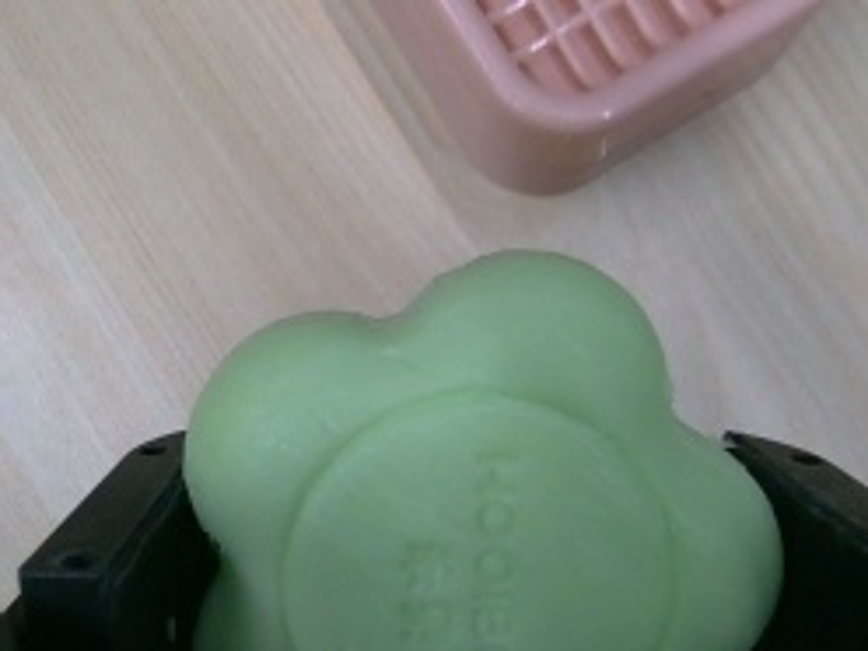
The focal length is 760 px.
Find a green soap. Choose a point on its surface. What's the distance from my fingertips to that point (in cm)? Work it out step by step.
Where the fingertips would meet: pixel (450, 478), depth: about 11.2 cm
Green soap: pixel (502, 568), depth: about 6.8 cm
Ahead = object depth - fingertip depth = 6.8 - 11.2 = -4.4 cm
Right of the fingertips: about 0.1 cm
Down from the fingertips: about 0.5 cm
Straight-line distance = sqrt(ahead^2 + right^2 + down^2) = sqrt((-4.4)^2 + 0.1^2 + 0.5^2) = 4.4 cm
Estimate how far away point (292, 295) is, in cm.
17.8
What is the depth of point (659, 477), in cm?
7.3
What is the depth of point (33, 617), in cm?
6.6
